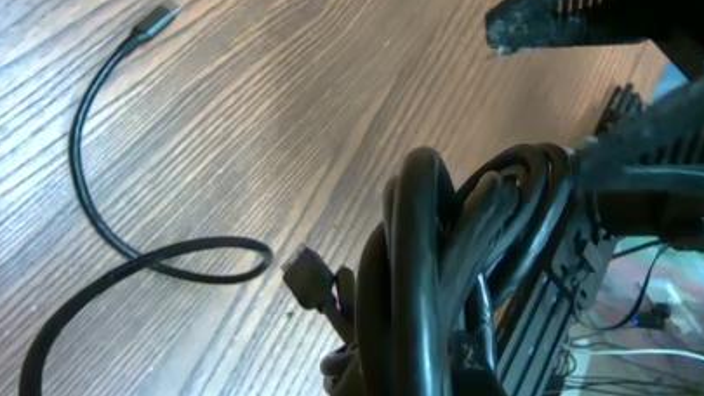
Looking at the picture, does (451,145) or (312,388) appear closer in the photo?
(312,388)

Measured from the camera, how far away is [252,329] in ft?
1.157

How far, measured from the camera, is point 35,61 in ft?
0.981

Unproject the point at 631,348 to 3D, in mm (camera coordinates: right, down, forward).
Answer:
(878, 475, 1702)

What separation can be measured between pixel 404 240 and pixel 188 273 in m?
0.275

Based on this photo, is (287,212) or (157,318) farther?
(287,212)

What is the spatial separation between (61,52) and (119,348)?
0.505 ft

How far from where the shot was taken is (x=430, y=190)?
8.4cm

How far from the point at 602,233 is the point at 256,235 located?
1.031 feet

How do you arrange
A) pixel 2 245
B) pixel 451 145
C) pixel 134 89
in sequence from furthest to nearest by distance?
1. pixel 451 145
2. pixel 134 89
3. pixel 2 245

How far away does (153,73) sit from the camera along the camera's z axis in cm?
32.8

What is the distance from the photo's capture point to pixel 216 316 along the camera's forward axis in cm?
34.2

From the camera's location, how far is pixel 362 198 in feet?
1.307

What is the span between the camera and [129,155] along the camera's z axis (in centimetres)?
32.0

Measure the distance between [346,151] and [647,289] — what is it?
1.508 m

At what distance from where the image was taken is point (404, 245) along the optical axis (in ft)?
0.258

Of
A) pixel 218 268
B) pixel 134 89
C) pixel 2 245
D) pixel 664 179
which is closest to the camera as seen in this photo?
pixel 664 179

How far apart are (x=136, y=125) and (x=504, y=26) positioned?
0.214 metres

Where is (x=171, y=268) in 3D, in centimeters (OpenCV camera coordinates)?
(-9.7, 3.8, 32.9)

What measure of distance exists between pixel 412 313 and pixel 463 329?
1.7 centimetres

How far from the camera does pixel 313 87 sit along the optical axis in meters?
0.381

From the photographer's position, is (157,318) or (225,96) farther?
(225,96)

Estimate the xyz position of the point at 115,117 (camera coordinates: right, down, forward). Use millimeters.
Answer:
(-124, -44, 317)
